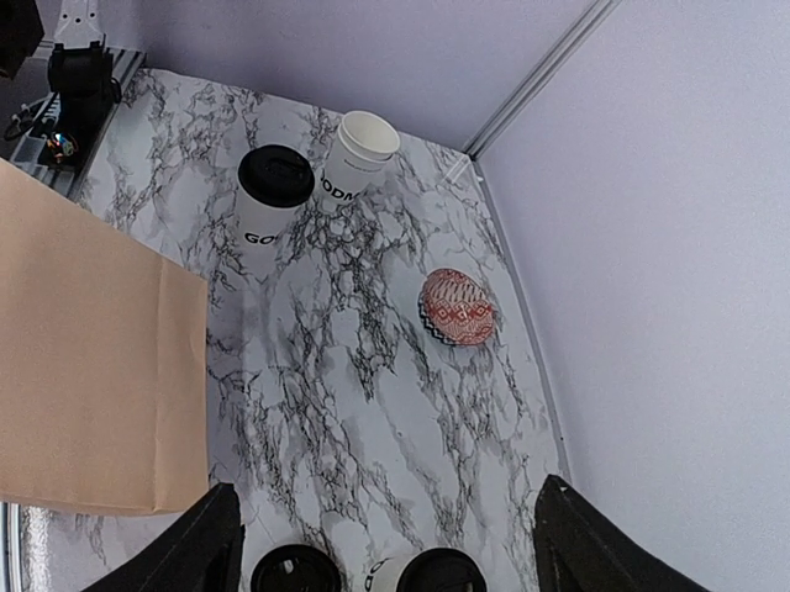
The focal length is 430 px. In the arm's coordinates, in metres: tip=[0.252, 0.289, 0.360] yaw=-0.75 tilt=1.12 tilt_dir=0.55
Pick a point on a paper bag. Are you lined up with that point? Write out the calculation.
Paper bag: pixel (103, 320)
Where the gripper would land if lowered straight down: (215, 525)
Offset right in the picture ≈ -0.120 m
Offset up in the picture ≈ 0.119 m
Picture right, in the arm's axes = (cos(yaw), sin(yaw)) = (cos(-0.75), sin(-0.75)) = (0.732, -0.682)
Picture up, in the arm's axes = (-sin(yaw), cos(yaw)) = (0.682, 0.732)
Move = offset right * picture right + offset up * picture up = -0.120 * (0.732, -0.682) + 0.119 * (0.682, 0.732) = (-0.007, 0.169) m
Goal = tip + move = (0.252, 0.289) + (-0.007, 0.169) = (0.245, 0.458) m
Distance to move = sqrt((-0.007)^2 + 0.169^2) = 0.169 m
Lined up (within 0.02 m)? 0.169 >= 0.02, so no
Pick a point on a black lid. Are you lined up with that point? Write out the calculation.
Black lid: pixel (275, 173)
Where the gripper would land if lowered straight down: (215, 525)
Offset right in the picture ≈ -0.015 m, after correcting for the viewing angle (in raw pixels, the point is right of the landing spot)
Offset up in the picture ≈ 0.349 m
Picture right, in the arm's axes = (cos(yaw), sin(yaw)) = (cos(-0.75), sin(-0.75)) = (0.732, -0.682)
Picture up, in the arm's axes = (-sin(yaw), cos(yaw)) = (0.682, 0.732)
Move = offset right * picture right + offset up * picture up = -0.015 * (0.732, -0.682) + 0.349 * (0.682, 0.732) = (0.227, 0.266) m
Goal = tip + move = (0.252, 0.289) + (0.227, 0.266) = (0.479, 0.555) m
Distance to move = sqrt(0.227^2 + 0.266^2) = 0.350 m
Lined up (within 0.02 m)? 0.350 >= 0.02, so no
